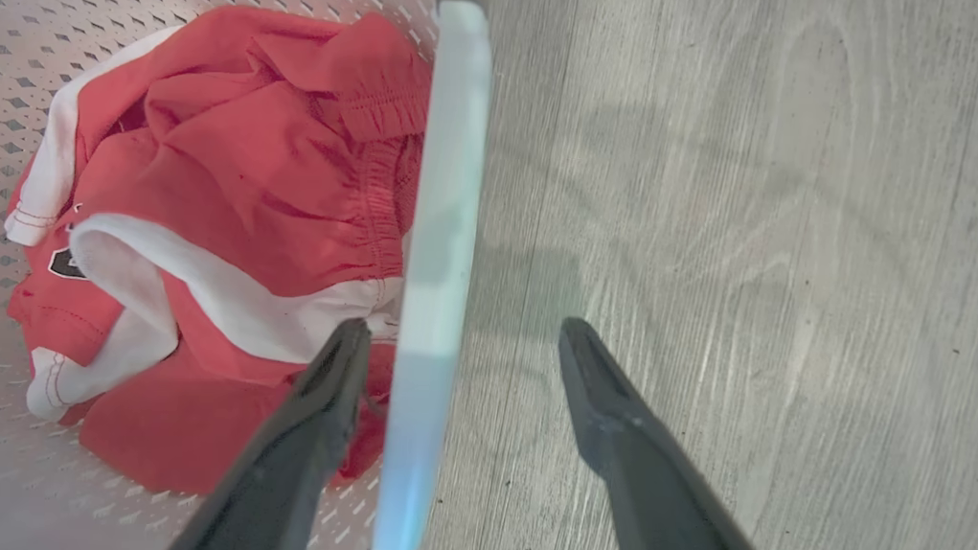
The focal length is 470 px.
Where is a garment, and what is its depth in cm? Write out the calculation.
Pixel: (211, 211)
Edge pixels: (173, 489), (237, 7)
Apparent size = √((237 - 173)² + (489 - 7)²) = 486 px
Physical size ≈ 19.9 cm
Distance from the camera = focal length × physical size / apparent size = 470 × 19.9 / 486 = 19.2 cm
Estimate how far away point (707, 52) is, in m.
0.22
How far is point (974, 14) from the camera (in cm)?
19.3
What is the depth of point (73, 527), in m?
0.17
